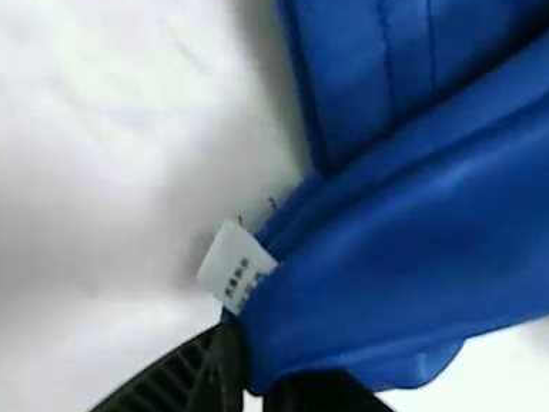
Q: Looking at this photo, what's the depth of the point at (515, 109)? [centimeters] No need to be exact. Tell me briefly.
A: The estimated depth of the point at (515, 109) from the camera is 11 cm.
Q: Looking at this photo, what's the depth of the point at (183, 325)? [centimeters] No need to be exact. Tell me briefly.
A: The estimated depth of the point at (183, 325) from the camera is 14 cm.
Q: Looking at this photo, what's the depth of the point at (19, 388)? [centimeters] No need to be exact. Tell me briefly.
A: The estimated depth of the point at (19, 388) from the camera is 15 cm.
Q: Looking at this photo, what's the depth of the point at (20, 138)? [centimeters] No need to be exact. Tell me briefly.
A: The estimated depth of the point at (20, 138) from the camera is 12 cm.
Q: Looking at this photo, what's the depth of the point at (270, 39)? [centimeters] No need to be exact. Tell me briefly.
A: The estimated depth of the point at (270, 39) from the camera is 11 cm.
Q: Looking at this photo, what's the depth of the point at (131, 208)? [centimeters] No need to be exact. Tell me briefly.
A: The estimated depth of the point at (131, 208) from the camera is 13 cm.
